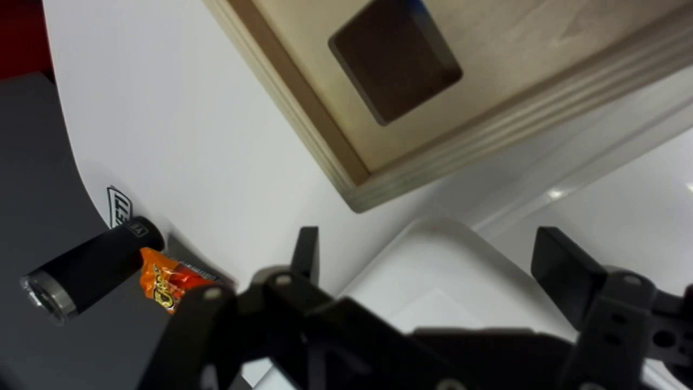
**Question:** What's the distance from my viewpoint to the spot at pixel (345, 116)?
**Answer:** Approximately 15.0 centimeters.

**Question:** What's the distance from my viewpoint to the spot at pixel (569, 135)?
**Answer:** Approximately 23.5 centimeters.

**Question:** What's the distance from my viewpoint to the spot at pixel (399, 207)?
**Answer:** Approximately 32.6 centimeters.

**Question:** What's the distance from my viewpoint to the spot at pixel (108, 338)?
**Answer:** Approximately 147.8 centimeters.

**Question:** What's the distance from my viewpoint to the spot at pixel (31, 226)?
**Answer:** Approximately 147.7 centimeters.

